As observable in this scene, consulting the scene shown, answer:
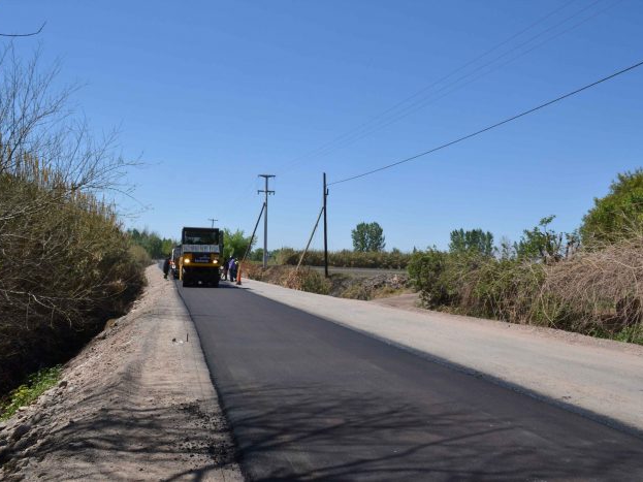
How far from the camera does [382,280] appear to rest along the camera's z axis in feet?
134

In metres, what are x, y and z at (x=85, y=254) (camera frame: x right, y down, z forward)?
(-5.74, 0.33, 15.36)

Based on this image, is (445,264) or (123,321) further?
(445,264)

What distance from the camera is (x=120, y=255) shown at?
78.6ft

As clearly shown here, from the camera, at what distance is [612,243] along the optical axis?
60.1ft

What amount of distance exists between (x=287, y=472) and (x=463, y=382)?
4682 millimetres

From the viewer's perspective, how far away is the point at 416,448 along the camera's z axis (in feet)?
19.1

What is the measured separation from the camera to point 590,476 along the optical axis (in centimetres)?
519

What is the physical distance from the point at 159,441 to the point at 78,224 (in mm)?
9995

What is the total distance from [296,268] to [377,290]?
10.5 metres

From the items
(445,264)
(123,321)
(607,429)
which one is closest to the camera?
(607,429)

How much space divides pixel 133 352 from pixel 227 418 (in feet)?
18.5

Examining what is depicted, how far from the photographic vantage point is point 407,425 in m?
6.61

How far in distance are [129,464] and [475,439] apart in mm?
3220

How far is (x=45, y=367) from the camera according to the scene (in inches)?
595

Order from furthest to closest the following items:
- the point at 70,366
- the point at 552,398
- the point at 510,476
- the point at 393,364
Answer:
1. the point at 70,366
2. the point at 393,364
3. the point at 552,398
4. the point at 510,476

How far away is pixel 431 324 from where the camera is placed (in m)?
18.4

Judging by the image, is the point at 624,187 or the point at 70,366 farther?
the point at 624,187

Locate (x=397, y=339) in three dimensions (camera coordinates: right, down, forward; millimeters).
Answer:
(1761, 2262, 14660)

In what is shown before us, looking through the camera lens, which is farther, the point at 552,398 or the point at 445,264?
the point at 445,264

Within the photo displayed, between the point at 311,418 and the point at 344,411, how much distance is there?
1.66 ft

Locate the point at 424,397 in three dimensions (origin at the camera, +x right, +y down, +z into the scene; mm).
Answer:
(1304, 1983, 8038)

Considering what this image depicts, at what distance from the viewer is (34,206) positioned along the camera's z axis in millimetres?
8950
